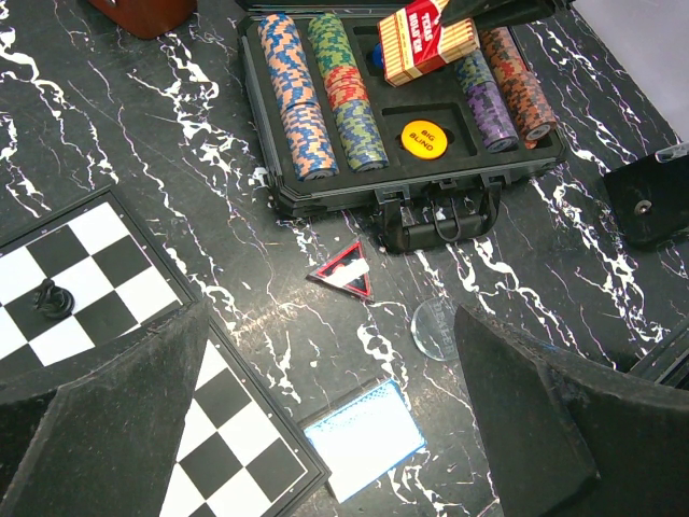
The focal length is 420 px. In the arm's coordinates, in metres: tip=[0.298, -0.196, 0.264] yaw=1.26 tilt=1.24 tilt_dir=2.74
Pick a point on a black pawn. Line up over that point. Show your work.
Black pawn: pixel (54, 301)
Spot straight below the gripper: (265, 376)
Gap right in the image ~ -0.164 m
Gap up in the image ~ 0.046 m
Image right, in the arm's axes = (cos(yaw), sin(yaw)) = (cos(1.26), sin(1.26)) = (0.306, 0.952)
Image up, in the arm's axes = (-sin(yaw), cos(yaw)) = (-0.952, 0.306)
Move = gap right * image right + gap up * image up = -0.164 * (0.306, 0.952) + 0.046 * (-0.952, 0.306) = (-0.094, -0.142) m
Goal = tip + move = (0.298, -0.196) + (-0.094, -0.142) = (0.204, -0.338) m
Distance to move = sqrt((-0.094)**2 + (-0.142)**2) = 0.170 m
Already lined up (within 0.02 m)? 0.170 >= 0.02, so no
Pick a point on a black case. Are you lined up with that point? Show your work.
Black case: pixel (434, 97)
Spot straight below the gripper: (265, 376)
Gap right in the image ~ 0.155 m
Gap up in the image ~ 0.285 m
Image right, in the arm's axes = (cos(yaw), sin(yaw)) = (cos(1.26), sin(1.26)) = (0.306, 0.952)
Image up, in the arm's axes = (-sin(yaw), cos(yaw)) = (-0.952, 0.306)
Move = gap right * image right + gap up * image up = 0.155 * (0.306, 0.952) + 0.285 * (-0.952, 0.306) = (-0.224, 0.235) m
Goal = tip + move = (0.298, -0.196) + (-0.224, 0.235) = (0.074, 0.039) m
Distance to move = sqrt((-0.224)**2 + 0.235**2) = 0.325 m
Lined up (within 0.02 m)? 0.325 >= 0.02, so no
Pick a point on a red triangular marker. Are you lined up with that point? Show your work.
Red triangular marker: pixel (346, 271)
Spot straight below the gripper: (265, 376)
Gap right in the image ~ 0.072 m
Gap up in the image ~ 0.100 m
Image right, in the arm's axes = (cos(yaw), sin(yaw)) = (cos(1.26), sin(1.26)) = (0.306, 0.952)
Image up, in the arm's axes = (-sin(yaw), cos(yaw)) = (-0.952, 0.306)
Move = gap right * image right + gap up * image up = 0.072 * (0.306, 0.952) + 0.100 * (-0.952, 0.306) = (-0.073, 0.099) m
Goal = tip + move = (0.298, -0.196) + (-0.073, 0.099) = (0.225, -0.097) m
Distance to move = sqrt((-0.073)**2 + 0.099**2) = 0.123 m
Lined up (within 0.02 m)? 0.123 >= 0.02, so no
